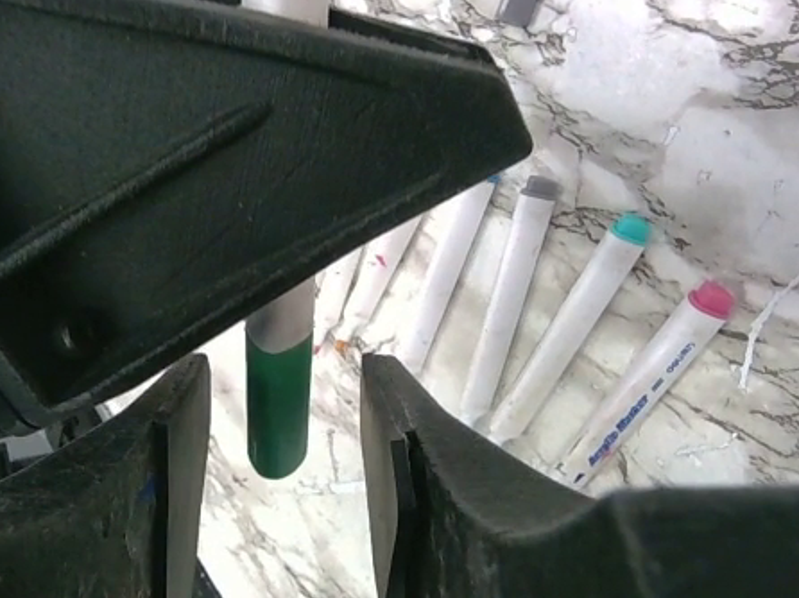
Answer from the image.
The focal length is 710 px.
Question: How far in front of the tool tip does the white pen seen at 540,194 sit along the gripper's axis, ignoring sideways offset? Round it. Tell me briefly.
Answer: About 10 cm, forward only.

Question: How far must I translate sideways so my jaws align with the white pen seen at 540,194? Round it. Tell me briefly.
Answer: About 9 cm right, I think.

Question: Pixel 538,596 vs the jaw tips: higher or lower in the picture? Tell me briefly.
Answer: Pixel 538,596 is lower in the picture.

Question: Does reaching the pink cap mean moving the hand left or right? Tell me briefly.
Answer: Right, I think.

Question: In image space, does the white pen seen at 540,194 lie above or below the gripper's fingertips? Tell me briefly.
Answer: In the photo, the white pen seen at 540,194 is above the gripper's fingertips.

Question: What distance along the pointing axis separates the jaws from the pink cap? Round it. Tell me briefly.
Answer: 5 cm ahead.

